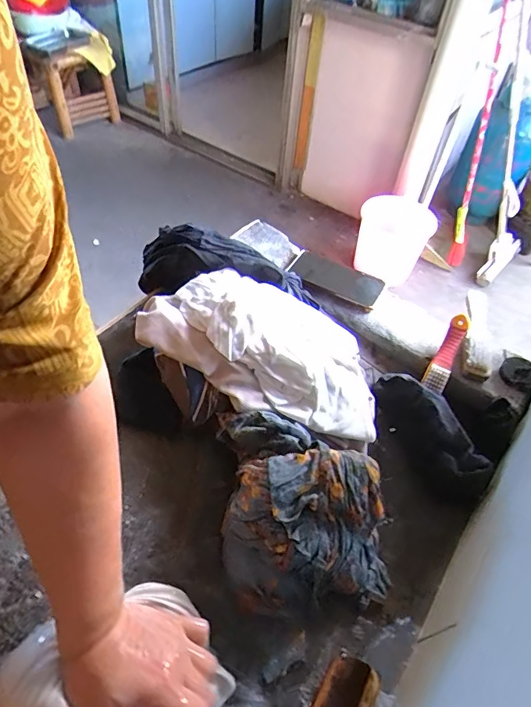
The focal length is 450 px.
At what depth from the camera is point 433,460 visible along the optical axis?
1.818 feet

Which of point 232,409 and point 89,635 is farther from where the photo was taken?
point 232,409

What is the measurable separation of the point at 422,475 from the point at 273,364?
0.774ft

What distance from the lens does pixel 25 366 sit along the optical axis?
252 mm

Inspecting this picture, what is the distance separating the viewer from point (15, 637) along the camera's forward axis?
394 mm

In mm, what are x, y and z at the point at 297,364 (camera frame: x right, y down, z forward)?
(35, 13, 501)

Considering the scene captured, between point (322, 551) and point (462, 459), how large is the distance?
22.1cm

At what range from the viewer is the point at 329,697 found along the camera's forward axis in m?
0.411

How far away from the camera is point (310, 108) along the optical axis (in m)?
2.028

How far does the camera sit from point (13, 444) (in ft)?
0.973

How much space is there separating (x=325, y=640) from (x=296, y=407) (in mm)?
231

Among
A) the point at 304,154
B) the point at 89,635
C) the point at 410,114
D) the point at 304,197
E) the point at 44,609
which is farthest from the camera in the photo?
the point at 304,197

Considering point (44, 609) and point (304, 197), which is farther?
point (304, 197)

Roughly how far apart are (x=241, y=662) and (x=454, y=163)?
2274 millimetres

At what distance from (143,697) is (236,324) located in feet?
1.102

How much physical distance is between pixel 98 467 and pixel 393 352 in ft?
1.533

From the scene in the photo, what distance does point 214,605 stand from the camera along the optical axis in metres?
0.435

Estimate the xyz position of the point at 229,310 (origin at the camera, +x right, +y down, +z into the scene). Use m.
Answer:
(-0.039, -0.048, 0.499)

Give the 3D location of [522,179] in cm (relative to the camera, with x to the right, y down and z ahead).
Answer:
(122.6, -83.1, 215.3)

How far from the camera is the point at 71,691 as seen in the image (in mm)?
338

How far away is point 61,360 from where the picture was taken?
0.856 feet

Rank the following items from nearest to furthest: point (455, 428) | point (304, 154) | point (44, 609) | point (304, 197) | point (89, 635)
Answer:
1. point (89, 635)
2. point (44, 609)
3. point (455, 428)
4. point (304, 154)
5. point (304, 197)

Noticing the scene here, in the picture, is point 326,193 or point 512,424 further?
point 326,193
